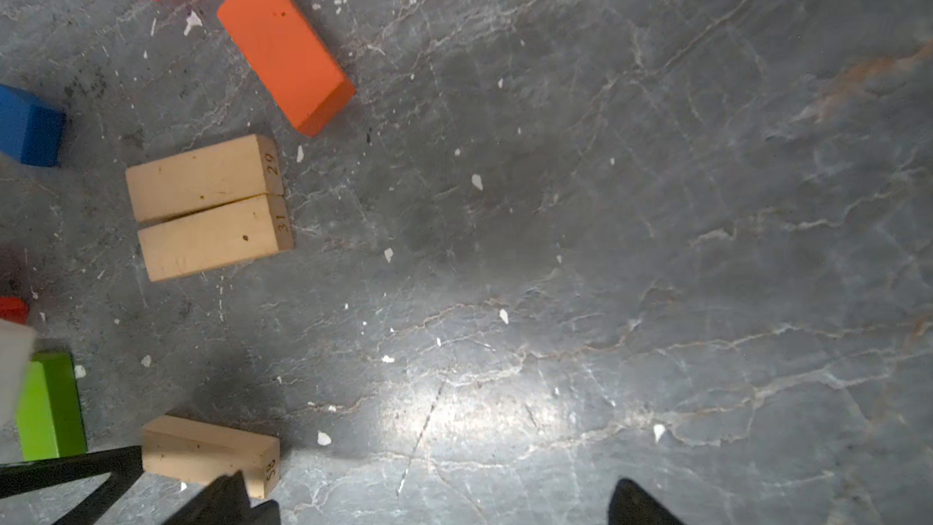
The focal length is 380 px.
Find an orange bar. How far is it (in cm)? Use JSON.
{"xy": [285, 46], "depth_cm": 15.7}
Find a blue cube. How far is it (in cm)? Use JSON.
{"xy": [24, 125], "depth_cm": 19.1}
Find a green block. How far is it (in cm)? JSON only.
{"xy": [52, 406], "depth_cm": 21.4}
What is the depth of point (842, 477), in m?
0.148
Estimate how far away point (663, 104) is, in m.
0.145
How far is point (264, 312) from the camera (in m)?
0.193
